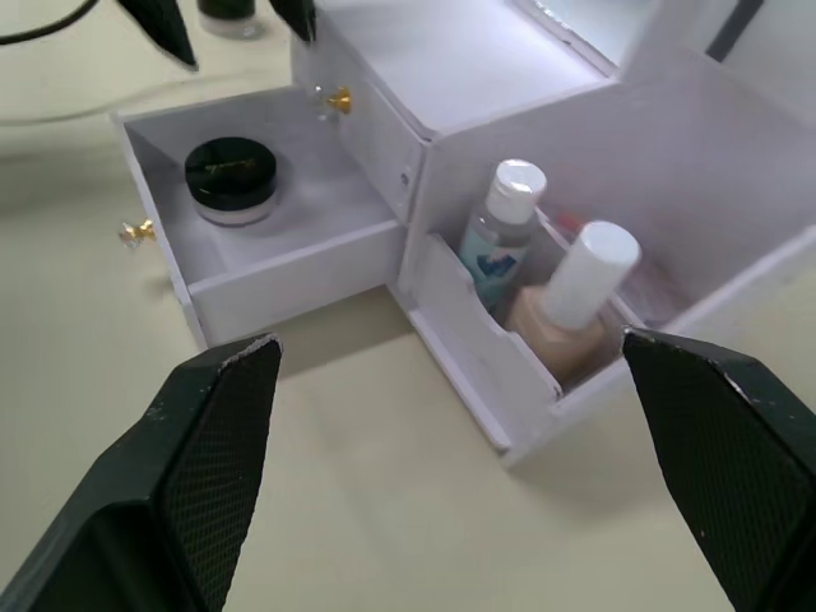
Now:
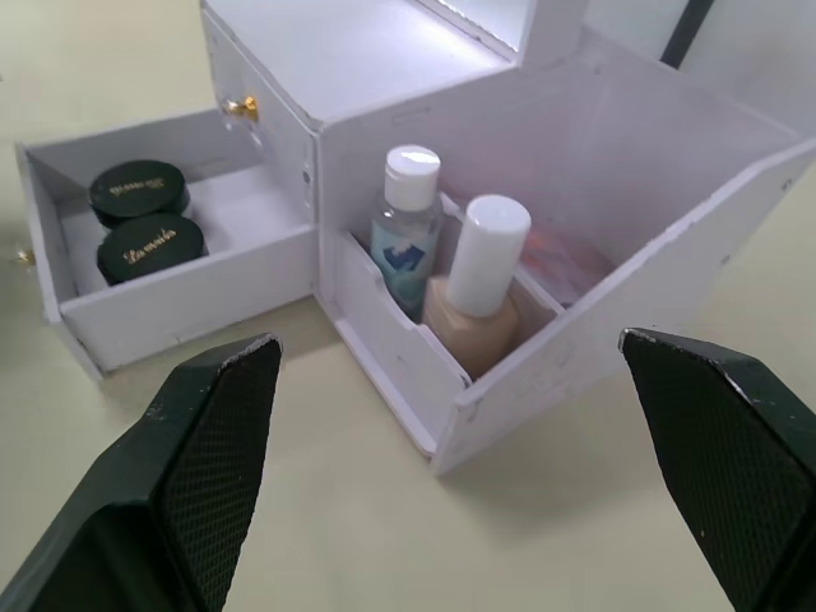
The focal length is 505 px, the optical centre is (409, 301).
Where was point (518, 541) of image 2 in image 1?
[579, 535]
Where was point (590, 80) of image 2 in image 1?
[679, 97]
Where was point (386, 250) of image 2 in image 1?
[481, 257]
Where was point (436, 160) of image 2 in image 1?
[542, 176]
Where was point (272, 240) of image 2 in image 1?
[365, 234]
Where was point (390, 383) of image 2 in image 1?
[466, 378]
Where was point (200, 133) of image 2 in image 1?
[283, 113]
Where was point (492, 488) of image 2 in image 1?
[556, 484]
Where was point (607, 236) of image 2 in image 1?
[672, 249]
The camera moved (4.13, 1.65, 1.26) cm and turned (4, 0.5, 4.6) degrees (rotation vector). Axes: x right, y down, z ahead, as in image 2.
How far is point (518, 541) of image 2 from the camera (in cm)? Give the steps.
Match in image 1: (579, 535)
Lens distortion: small
Corrected for the turn = (579, 535) rotated by (-4, -0.5, -4.6) degrees = (600, 564)
Disparity in x = 600 - 518 = 82 px
Pixels from centre = 600 - 409 = 191 px
Depth = (focal length * move right - pixels from centre * move ahead) / disparity = (505 * 4.13 - 191 * 1.26) / 82 = (2085.65 - 240.66) / 82 = 1844.99 / 82 = 22.5 cm
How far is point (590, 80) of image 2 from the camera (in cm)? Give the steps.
Match in image 1: (679, 97)
Lens distortion: small
Corrected for the turn = (679, 97) rotated by (-4, -0.5, -4.6) degrees = (651, 118)
Disparity in x = 651 - 590 = 61 px
Pixels from centre = 651 - 409 = 242 px
Depth = (focal length * move right - pixels from centre * move ahead) / disparity = (505 * 4.13 - 242 * 1.26) / 61 = (2085.65 - 304.92) / 61 = 1780.73 / 61 = 29.2 cm
